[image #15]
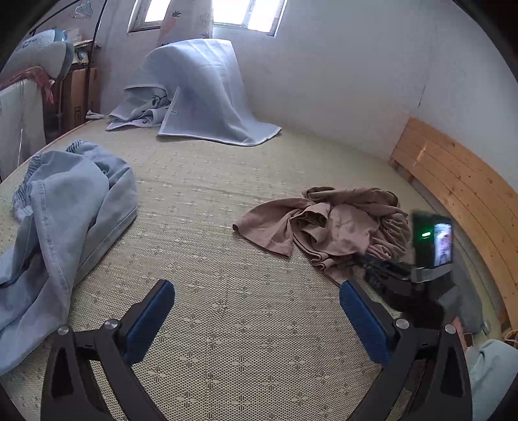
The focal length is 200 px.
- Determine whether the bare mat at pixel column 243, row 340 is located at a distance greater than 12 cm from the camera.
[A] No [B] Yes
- B
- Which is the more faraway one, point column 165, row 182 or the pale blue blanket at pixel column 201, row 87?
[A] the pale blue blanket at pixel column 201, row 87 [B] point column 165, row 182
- A
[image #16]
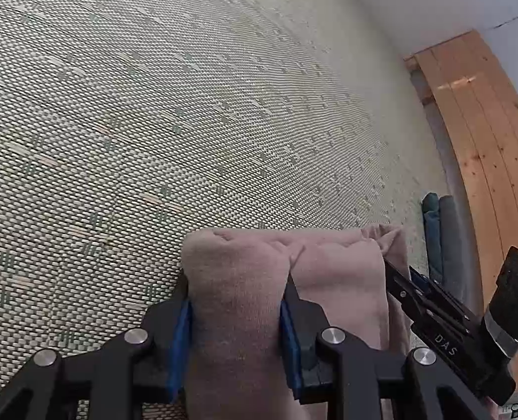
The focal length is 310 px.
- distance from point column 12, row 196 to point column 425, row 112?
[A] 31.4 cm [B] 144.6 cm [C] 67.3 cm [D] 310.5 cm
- B
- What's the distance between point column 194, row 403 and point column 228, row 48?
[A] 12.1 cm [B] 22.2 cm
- B
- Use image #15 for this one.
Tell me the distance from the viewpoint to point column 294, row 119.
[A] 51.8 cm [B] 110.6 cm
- B
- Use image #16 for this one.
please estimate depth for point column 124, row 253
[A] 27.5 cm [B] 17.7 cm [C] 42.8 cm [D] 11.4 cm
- D
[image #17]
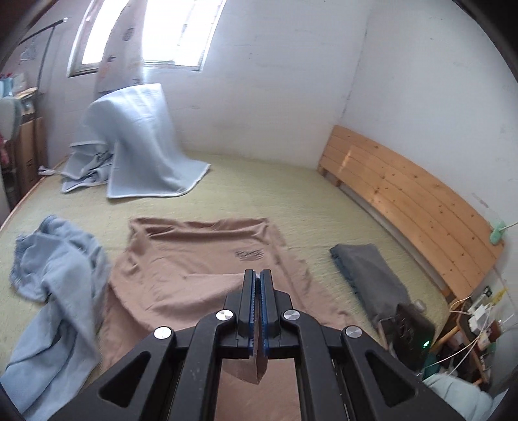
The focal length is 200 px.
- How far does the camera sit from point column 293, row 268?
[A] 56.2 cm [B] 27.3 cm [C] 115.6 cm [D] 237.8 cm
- A
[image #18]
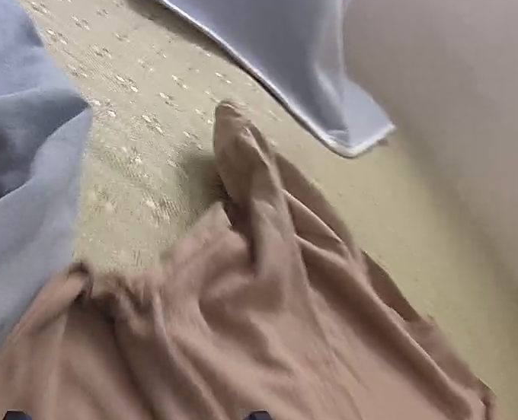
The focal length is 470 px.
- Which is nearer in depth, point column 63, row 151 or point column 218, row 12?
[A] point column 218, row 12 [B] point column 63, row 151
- B
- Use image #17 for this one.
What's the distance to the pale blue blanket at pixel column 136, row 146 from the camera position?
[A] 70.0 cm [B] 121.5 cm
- A
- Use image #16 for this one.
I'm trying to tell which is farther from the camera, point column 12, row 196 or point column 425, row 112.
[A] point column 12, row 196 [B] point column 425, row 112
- B
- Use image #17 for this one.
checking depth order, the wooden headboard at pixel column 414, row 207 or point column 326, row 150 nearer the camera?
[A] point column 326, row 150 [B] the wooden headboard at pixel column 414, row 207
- B
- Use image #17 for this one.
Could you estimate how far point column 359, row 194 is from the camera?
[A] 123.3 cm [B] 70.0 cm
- A
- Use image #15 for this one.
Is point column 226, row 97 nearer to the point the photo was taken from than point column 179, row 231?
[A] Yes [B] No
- B
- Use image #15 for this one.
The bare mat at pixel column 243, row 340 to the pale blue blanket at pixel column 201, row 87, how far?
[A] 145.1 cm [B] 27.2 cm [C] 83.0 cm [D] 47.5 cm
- C
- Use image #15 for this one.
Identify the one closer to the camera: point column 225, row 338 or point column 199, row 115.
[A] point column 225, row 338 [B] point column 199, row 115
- A
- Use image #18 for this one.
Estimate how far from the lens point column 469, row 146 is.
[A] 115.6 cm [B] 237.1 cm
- A
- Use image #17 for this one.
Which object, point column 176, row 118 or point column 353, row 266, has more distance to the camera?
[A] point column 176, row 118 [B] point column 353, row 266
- A
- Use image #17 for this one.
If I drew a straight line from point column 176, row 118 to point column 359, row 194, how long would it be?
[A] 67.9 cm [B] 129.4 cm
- B
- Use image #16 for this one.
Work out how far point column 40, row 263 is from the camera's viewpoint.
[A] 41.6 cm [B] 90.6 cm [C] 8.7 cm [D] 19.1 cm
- C
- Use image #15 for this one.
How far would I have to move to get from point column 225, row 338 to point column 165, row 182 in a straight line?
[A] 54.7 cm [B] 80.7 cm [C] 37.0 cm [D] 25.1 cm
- C
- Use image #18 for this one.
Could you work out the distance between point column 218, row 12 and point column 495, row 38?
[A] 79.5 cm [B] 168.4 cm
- A
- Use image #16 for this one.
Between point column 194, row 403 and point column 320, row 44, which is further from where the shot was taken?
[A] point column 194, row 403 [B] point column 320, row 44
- B
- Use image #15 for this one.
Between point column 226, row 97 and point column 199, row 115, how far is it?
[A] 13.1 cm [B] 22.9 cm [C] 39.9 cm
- A
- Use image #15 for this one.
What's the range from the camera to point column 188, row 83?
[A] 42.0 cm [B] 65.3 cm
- B
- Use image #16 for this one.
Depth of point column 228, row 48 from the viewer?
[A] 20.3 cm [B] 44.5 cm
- A
